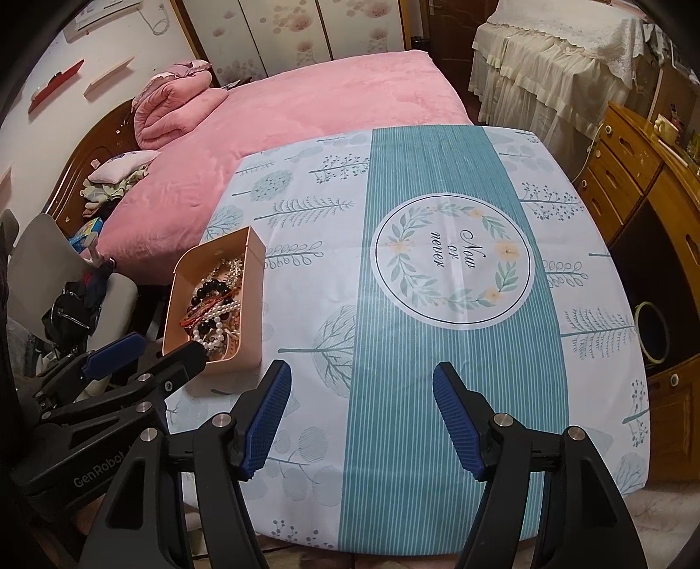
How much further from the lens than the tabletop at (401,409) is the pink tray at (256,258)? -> 8.6 centimeters
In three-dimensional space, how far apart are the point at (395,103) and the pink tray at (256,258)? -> 83.7 centimeters
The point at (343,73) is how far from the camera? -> 109.5 centimeters
